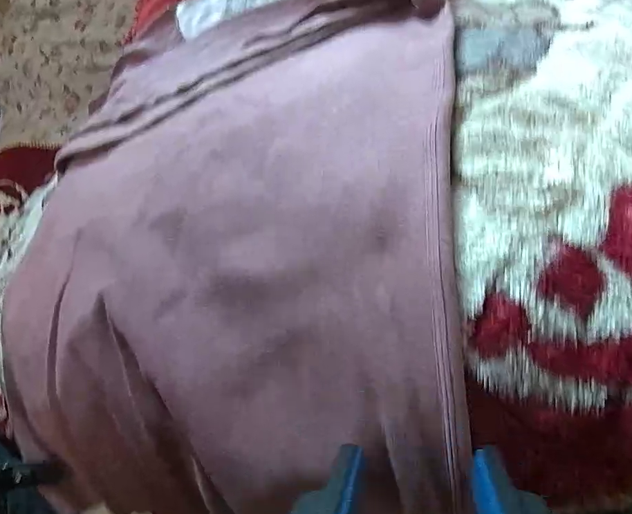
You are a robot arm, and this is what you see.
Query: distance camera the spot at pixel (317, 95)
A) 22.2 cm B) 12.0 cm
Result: A
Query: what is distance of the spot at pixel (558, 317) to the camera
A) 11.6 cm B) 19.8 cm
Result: A
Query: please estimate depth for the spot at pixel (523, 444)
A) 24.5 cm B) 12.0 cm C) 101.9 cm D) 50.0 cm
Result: B
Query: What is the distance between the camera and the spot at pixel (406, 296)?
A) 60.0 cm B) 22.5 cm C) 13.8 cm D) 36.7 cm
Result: C
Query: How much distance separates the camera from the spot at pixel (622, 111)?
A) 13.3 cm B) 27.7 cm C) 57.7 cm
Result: A
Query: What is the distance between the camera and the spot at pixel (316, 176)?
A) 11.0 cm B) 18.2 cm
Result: B
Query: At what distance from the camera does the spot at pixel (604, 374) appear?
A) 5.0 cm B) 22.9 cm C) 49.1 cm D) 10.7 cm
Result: D
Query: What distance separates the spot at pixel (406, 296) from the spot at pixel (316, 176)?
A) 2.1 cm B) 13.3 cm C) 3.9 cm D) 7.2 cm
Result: D
